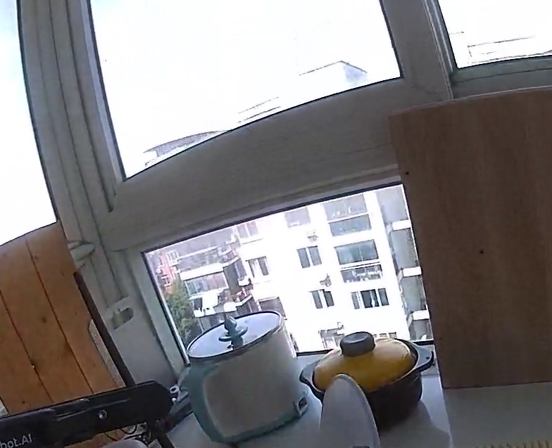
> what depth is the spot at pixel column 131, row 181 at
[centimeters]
84.6 cm
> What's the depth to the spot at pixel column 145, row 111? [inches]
32.7 in
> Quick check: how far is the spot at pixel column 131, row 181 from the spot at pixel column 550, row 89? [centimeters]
73.8 cm
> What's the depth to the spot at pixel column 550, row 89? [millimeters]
459 mm
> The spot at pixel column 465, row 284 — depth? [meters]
0.548 m
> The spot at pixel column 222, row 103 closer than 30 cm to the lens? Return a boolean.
false
